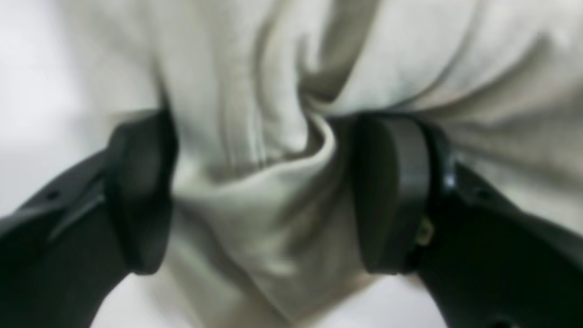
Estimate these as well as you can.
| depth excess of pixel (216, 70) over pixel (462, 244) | 2.3 cm. |
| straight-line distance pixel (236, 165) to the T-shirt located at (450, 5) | 6.9 cm. |
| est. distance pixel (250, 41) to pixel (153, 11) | 2.8 cm. |
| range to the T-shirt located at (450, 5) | 9.9 cm. |
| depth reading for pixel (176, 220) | 10.8 cm. |
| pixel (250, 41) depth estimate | 10.0 cm. |
